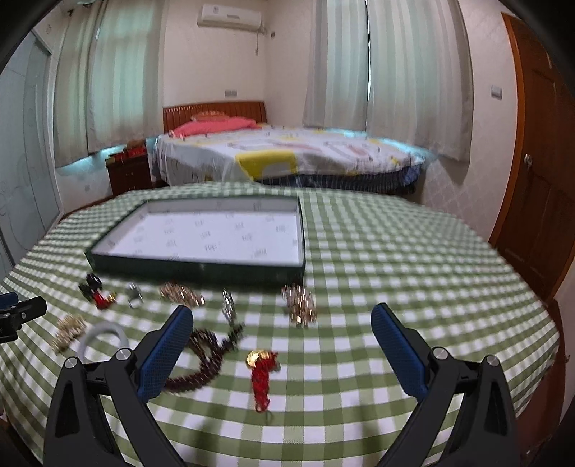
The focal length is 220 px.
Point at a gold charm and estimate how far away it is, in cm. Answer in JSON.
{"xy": [300, 302], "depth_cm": 21.7}
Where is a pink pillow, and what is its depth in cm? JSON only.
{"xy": [190, 128], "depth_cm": 184.1}
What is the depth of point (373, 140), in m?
1.42
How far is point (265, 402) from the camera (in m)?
0.14
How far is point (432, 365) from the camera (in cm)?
5.8
